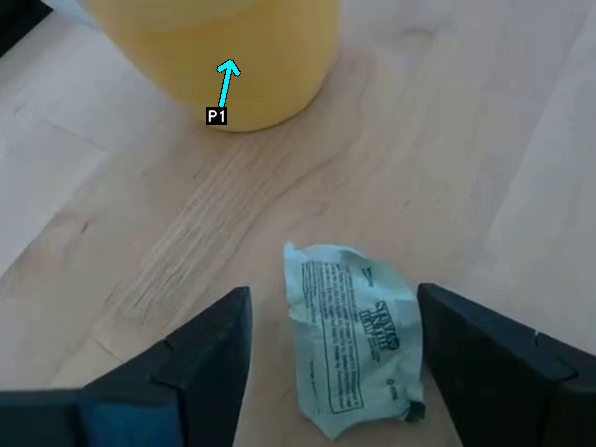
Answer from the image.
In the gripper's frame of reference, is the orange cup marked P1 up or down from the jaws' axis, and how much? up by 6.1 centimeters
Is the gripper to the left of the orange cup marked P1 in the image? no
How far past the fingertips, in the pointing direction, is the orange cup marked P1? 3.2 centimeters
